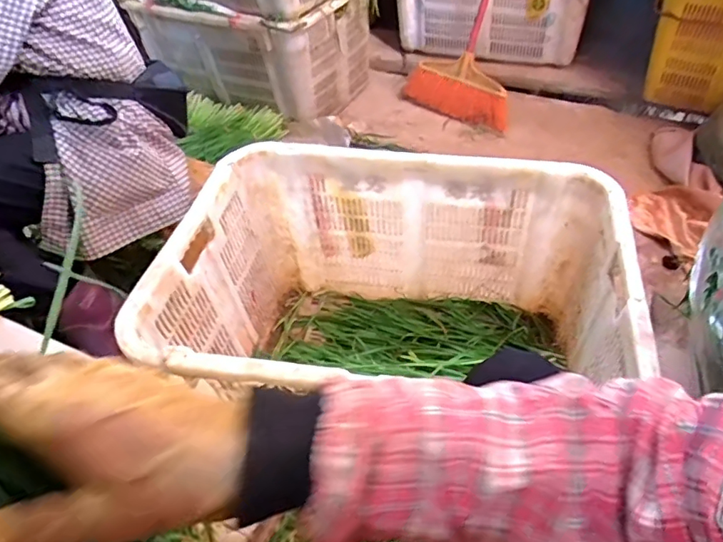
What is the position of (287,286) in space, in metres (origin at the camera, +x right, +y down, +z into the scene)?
(-0.158, 0.033, 1.154)

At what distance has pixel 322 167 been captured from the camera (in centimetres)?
91.9

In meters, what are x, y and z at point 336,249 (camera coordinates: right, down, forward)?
(-0.050, -0.043, 1.077)

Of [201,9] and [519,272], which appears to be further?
[201,9]

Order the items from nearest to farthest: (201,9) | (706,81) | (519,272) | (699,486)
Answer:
1. (699,486)
2. (519,272)
3. (706,81)
4. (201,9)

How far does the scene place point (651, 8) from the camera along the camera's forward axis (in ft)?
4.396

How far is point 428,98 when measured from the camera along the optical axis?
5.501 feet

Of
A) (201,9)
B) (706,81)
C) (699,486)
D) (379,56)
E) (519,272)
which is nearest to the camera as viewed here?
(699,486)

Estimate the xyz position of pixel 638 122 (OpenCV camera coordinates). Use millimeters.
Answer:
(780, -419, 1418)

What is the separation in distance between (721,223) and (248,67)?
123.0cm

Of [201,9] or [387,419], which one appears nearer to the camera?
[387,419]

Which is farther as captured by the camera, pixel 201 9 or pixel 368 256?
pixel 201 9

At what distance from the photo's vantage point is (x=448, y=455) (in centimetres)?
25.5

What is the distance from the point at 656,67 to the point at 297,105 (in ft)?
3.328

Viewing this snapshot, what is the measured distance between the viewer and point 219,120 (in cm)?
154.6

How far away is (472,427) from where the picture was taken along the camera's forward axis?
0.262m

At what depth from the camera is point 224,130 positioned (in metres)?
1.524

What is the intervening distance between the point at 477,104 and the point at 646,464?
1.423 meters

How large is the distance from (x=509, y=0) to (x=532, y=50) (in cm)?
17.0

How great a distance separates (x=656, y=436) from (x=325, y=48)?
1408 mm

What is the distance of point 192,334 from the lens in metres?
0.836

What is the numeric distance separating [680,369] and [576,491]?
88.2cm

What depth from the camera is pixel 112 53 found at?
904 mm
